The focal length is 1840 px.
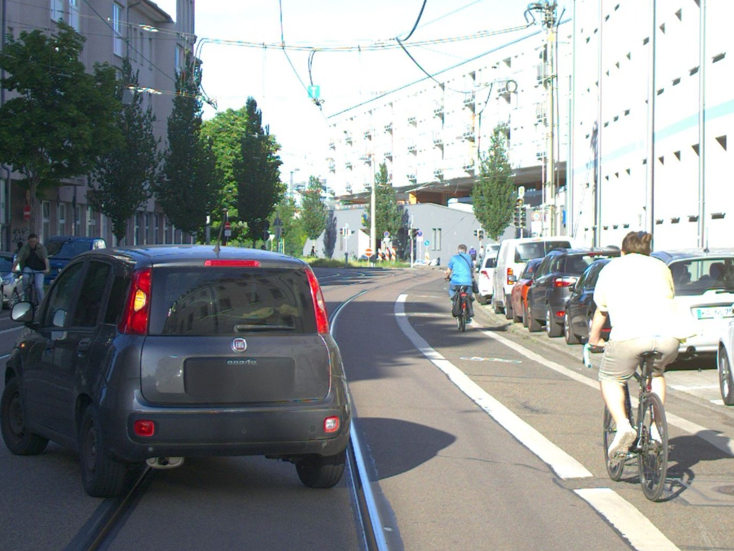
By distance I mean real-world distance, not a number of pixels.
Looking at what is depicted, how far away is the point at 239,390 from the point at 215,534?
1.08m

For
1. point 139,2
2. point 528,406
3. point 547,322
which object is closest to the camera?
point 528,406

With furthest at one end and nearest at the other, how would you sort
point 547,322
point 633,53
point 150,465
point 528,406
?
point 633,53 > point 547,322 > point 528,406 > point 150,465

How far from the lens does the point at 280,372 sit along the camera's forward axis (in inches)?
428

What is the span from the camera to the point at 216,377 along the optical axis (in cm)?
1062

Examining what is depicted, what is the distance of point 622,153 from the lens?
5528cm

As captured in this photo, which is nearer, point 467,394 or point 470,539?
point 470,539

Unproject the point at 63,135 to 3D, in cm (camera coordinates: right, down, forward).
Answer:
(-888, -406, 5380)

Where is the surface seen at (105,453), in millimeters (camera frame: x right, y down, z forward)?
(-1565, 1057, 11013)

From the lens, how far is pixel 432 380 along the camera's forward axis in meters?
21.7

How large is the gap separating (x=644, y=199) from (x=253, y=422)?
134 feet

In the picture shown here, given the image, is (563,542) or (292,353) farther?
(292,353)

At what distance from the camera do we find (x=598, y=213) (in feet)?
205

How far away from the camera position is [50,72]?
5368cm

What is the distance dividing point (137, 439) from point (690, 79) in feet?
107

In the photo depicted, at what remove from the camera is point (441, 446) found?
1451 cm

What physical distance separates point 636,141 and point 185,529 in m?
42.8

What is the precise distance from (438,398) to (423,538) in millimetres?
9206

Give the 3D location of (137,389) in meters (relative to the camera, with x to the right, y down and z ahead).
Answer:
(-1.32, 0.66, 10.61)

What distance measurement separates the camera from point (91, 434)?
36.5ft

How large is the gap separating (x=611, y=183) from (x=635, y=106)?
20.0ft

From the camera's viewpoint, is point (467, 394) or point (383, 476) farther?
point (467, 394)

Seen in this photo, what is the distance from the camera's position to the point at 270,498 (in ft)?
37.0
